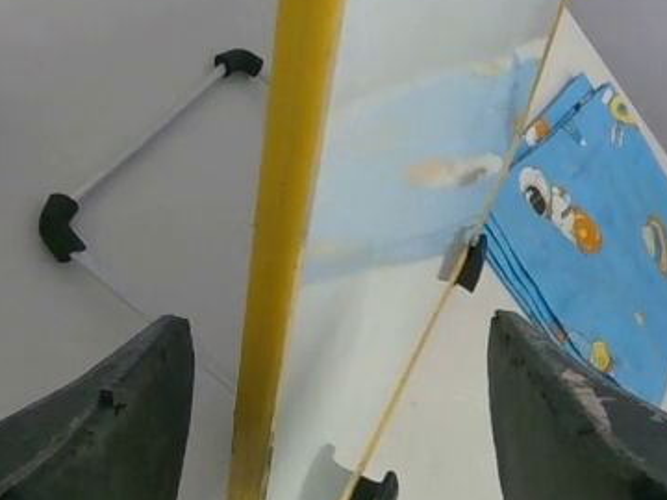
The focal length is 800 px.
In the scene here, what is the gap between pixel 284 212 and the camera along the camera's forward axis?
0.320 feet

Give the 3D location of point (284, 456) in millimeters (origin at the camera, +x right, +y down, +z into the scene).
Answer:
(-9, 39, 152)

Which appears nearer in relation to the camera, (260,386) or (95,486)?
(95,486)

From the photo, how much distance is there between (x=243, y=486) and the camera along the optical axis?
13.9cm

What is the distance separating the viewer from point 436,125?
6.96 inches

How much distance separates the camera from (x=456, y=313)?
1.397 ft

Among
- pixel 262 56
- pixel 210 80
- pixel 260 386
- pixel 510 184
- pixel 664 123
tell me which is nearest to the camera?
pixel 260 386

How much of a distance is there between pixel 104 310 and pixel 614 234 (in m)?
0.403

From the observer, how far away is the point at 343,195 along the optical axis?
117 millimetres

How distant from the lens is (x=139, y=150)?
0.329 meters

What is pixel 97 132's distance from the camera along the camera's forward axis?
1.046 ft

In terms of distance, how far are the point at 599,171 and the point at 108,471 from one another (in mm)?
560

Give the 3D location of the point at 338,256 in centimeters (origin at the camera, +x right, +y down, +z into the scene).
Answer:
(0.1, 0.1, 13.0)

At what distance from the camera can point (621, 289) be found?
1.788ft

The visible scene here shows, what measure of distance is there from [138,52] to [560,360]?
28.2cm

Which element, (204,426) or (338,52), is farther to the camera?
(204,426)

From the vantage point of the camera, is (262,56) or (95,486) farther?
(262,56)

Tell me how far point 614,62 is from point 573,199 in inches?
12.50

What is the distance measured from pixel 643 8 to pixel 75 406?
78.8 centimetres

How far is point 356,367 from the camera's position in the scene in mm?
203

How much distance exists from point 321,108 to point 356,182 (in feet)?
0.109

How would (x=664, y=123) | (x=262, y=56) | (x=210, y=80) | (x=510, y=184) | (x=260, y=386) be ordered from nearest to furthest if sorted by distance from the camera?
(x=260, y=386), (x=210, y=80), (x=262, y=56), (x=510, y=184), (x=664, y=123)

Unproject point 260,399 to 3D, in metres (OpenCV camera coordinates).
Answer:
(-0.011, 0.022, 0.122)
